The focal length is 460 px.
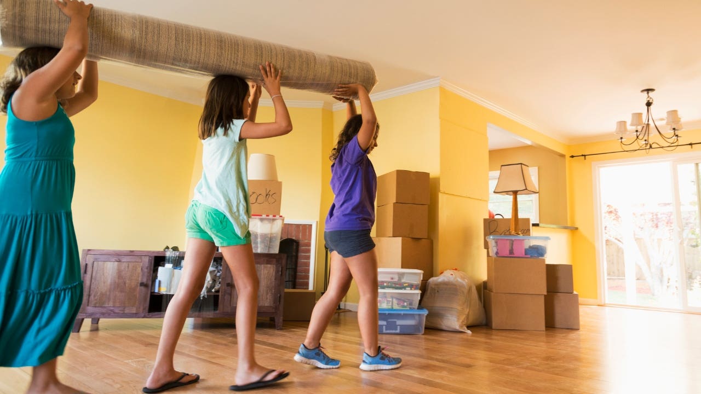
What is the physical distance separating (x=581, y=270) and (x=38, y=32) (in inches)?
245

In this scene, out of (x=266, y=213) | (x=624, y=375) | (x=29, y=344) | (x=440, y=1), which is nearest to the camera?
(x=29, y=344)

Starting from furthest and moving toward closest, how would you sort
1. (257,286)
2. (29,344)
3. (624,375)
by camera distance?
1. (624,375)
2. (257,286)
3. (29,344)

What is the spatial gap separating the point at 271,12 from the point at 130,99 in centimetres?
202

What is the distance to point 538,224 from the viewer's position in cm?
524

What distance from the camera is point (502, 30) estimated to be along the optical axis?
3.27 metres

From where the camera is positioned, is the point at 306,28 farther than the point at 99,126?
No

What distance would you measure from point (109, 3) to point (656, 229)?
6073 millimetres

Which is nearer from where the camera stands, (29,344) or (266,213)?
(29,344)

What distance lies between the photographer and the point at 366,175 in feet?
6.21

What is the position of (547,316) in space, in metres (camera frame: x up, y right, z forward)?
(-0.96, 1.60, 3.71)

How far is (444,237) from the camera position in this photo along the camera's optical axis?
403 centimetres

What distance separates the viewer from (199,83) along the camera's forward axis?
4332mm

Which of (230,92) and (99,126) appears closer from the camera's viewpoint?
(230,92)

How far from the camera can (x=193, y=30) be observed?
4.96 ft

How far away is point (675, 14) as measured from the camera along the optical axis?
2.99 meters

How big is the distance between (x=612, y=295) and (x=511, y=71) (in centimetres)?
346

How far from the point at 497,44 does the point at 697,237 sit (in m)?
3.67

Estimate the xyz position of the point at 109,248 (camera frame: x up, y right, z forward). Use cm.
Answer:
(-47, -219, 417)

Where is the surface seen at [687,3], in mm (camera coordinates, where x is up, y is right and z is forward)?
(1208, 2100, 2859)

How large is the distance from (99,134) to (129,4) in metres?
1.51

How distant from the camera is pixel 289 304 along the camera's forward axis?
139 inches

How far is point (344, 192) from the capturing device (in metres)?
1.88
